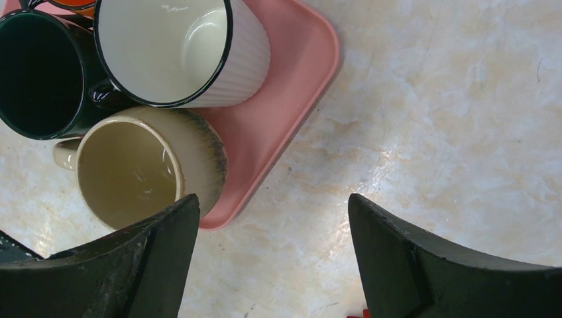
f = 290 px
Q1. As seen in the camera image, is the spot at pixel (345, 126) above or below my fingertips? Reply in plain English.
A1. In the camera image, the spot at pixel (345, 126) is above the fingertips.

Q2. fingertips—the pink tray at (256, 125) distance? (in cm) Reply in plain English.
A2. Right now, the pink tray is 12.4 cm from the gripper tips.

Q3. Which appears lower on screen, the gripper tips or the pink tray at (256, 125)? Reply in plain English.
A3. The gripper tips are lower in the photo.

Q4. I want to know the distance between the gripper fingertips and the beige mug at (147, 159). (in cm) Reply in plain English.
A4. From the fingertips, the distance to the beige mug at (147, 159) comes to 14.1 cm.

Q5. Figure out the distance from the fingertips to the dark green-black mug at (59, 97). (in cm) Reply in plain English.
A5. The gap between the jaw tips and the dark green-black mug at (59, 97) is about 21.7 cm.

